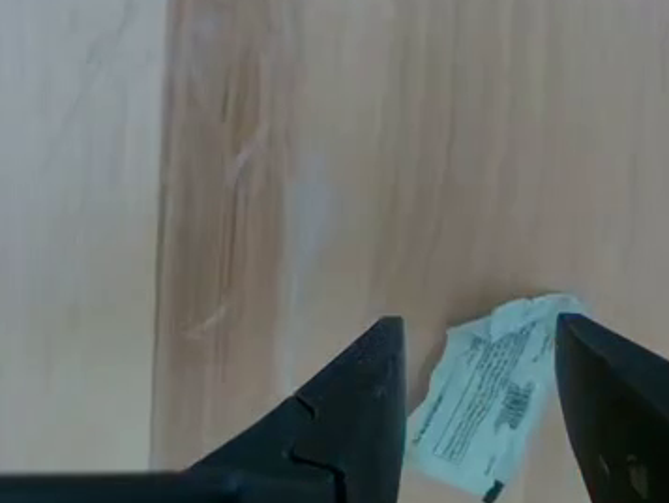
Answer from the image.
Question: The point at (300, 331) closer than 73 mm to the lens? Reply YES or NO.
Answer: NO.

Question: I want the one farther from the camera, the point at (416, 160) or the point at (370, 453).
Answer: The point at (416, 160).

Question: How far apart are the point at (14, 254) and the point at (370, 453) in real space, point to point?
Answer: Approx. 92 mm.

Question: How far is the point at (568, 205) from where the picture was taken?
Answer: Approx. 148 mm.

